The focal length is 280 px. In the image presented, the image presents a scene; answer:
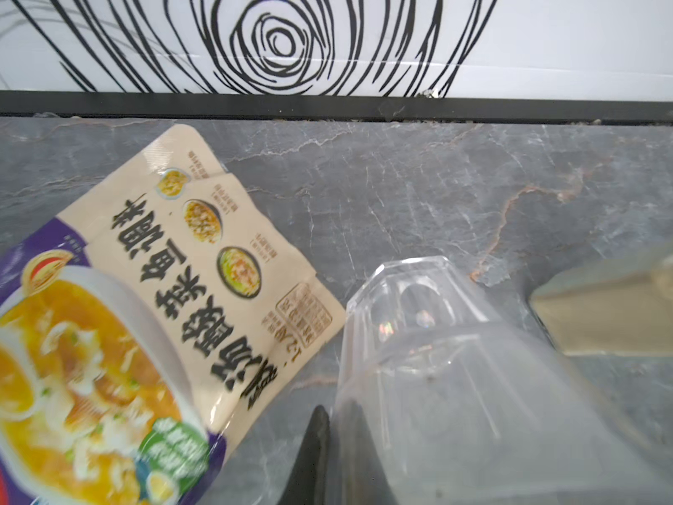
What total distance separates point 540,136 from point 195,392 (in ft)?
0.96

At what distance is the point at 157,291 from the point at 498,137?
25.5 centimetres

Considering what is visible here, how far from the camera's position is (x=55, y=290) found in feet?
0.49

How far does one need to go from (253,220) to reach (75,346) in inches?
4.13

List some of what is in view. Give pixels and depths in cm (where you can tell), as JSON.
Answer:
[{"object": "short clear glass", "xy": [441, 371]}, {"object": "food packet", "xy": [134, 327], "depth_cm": 14.2}]

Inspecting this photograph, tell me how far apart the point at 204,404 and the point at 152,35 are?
0.23 m

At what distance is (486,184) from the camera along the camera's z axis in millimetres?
211

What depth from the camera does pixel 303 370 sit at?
6.62 inches

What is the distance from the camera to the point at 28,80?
22.3 cm

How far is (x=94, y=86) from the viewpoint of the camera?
23.1cm

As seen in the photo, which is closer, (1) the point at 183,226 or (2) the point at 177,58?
(1) the point at 183,226

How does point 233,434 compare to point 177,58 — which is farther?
point 177,58

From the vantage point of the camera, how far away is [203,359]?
140 mm

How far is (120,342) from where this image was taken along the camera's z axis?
0.463 ft

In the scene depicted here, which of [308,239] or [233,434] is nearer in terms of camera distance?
[233,434]

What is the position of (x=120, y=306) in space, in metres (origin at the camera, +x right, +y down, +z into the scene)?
(-0.110, 0.026, 0.145)

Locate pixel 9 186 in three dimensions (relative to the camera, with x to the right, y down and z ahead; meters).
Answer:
(-0.212, -0.040, 0.186)

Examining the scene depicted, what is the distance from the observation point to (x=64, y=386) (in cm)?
14.0
